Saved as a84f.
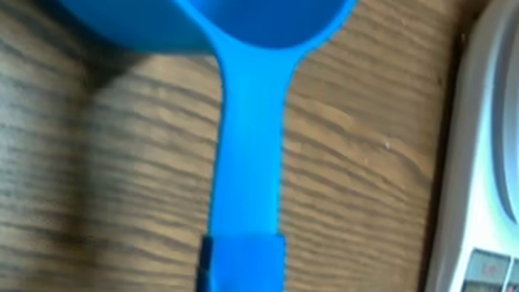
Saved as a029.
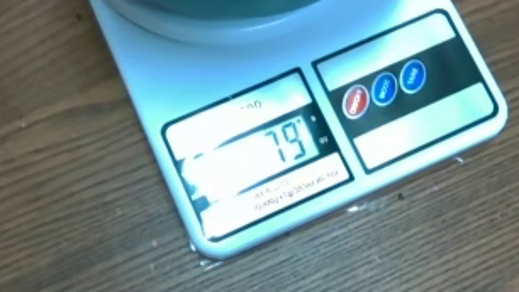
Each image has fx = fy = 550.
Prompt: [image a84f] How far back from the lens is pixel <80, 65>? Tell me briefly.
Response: Close to 5 inches.

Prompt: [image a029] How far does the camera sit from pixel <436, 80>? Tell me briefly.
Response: Depth: 10 inches.

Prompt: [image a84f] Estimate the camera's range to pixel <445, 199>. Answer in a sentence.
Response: It's about 11 inches away.

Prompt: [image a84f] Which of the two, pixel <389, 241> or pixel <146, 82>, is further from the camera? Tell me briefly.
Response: Pixel <389, 241>, by depth.

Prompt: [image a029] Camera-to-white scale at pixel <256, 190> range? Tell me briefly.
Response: Looks like 9 inches.

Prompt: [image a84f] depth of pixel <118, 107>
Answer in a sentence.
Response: It's 6 inches away.

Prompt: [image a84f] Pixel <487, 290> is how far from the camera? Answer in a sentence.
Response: That's 12 inches.

